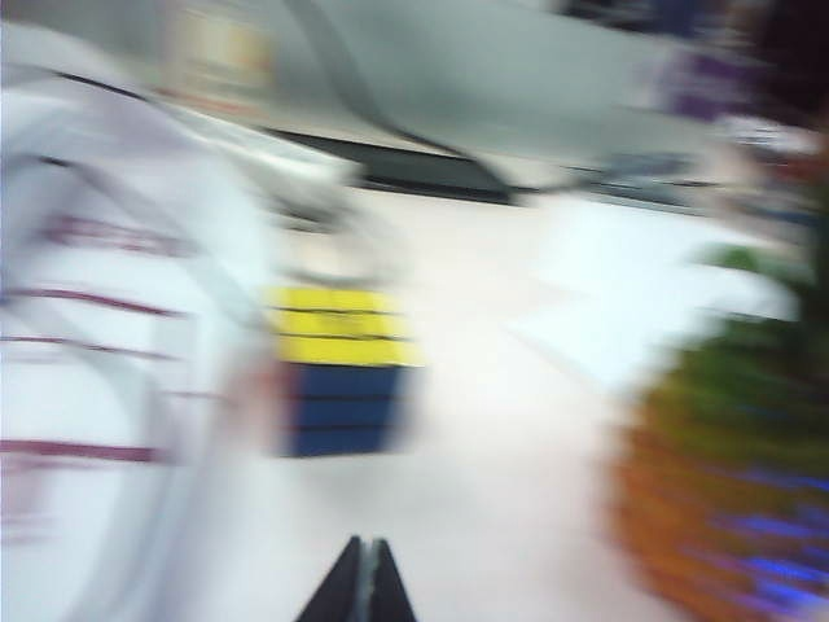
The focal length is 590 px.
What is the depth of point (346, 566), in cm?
8.6
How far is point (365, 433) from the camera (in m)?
0.275
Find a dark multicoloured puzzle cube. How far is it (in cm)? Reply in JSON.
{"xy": [346, 350], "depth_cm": 25.5}
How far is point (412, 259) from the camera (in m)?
0.460
